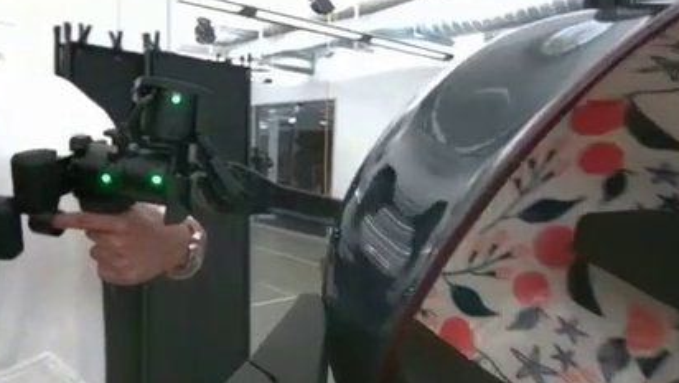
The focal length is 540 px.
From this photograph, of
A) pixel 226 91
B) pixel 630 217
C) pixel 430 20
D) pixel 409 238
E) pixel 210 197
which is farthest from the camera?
pixel 430 20

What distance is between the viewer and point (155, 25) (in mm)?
2867

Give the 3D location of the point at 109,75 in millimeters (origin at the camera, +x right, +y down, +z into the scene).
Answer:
(-957, -482, 2169)

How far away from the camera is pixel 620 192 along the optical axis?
158mm

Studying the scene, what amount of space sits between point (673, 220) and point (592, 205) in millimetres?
20

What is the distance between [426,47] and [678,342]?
454.8 cm

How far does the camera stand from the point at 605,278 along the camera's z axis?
0.169 meters

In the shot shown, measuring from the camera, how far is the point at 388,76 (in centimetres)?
471.8

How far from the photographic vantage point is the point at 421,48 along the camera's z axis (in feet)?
14.854

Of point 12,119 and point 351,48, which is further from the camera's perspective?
point 351,48

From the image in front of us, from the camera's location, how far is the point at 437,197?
84 mm

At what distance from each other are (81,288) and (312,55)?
4.387 metres

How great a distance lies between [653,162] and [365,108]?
15.261 feet

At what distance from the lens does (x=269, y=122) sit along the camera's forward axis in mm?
4928

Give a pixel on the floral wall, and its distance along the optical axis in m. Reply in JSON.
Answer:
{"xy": [640, 330], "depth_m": 0.169}

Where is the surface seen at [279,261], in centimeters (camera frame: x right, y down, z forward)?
(-51.3, 58.8, 443.0)

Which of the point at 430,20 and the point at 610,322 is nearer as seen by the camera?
the point at 610,322

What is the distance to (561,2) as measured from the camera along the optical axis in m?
3.995
